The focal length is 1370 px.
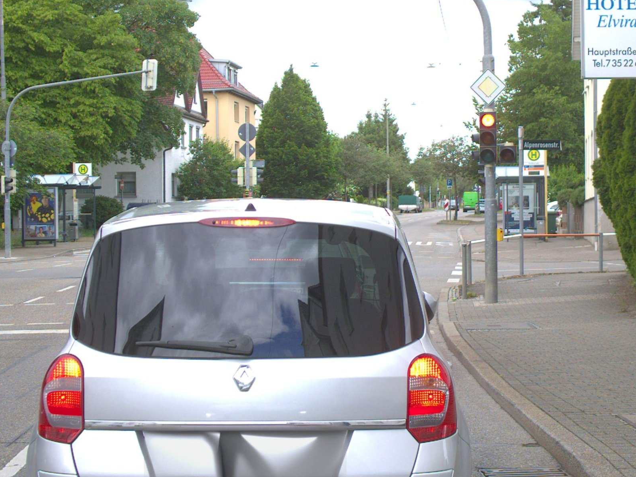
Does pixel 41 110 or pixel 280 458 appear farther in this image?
pixel 41 110

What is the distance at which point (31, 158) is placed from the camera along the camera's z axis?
5061cm

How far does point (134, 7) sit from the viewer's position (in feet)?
219

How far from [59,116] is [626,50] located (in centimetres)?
4837

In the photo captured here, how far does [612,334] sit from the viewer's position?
15.2 metres

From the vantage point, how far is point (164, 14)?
67366mm

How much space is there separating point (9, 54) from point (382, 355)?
5922cm

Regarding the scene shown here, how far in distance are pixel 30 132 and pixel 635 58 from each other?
124 feet

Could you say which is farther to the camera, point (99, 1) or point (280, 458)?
point (99, 1)

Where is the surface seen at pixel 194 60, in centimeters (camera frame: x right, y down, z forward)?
(-617, -886, 6869)

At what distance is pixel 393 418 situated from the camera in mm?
4811

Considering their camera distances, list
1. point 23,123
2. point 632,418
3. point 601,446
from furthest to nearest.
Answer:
point 23,123 → point 632,418 → point 601,446

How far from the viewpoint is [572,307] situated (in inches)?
776

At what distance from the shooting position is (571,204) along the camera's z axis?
190 ft

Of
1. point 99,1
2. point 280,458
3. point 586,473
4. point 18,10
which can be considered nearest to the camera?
point 280,458

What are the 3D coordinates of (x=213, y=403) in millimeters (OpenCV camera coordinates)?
(-360, 567, 4735)

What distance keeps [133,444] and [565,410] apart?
5.61 m

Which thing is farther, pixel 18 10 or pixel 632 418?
pixel 18 10

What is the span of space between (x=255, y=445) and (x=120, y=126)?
194ft

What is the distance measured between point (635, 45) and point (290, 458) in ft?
40.0

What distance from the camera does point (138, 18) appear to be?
66.7 metres

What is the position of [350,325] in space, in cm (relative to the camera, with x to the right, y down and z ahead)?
(12, 31, 490)

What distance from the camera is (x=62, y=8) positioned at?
207ft
